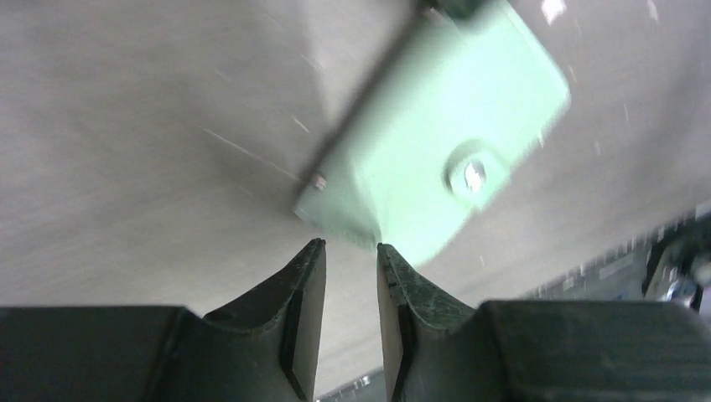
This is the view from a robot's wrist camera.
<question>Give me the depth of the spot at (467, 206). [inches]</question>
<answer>6.5</answer>
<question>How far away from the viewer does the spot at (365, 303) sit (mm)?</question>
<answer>199</answer>
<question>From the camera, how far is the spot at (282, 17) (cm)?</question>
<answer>11.4</answer>
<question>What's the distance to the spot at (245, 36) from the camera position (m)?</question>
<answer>0.113</answer>
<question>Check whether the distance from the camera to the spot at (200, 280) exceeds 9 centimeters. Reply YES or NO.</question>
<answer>YES.</answer>
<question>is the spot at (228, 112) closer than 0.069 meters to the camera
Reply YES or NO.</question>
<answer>NO.</answer>
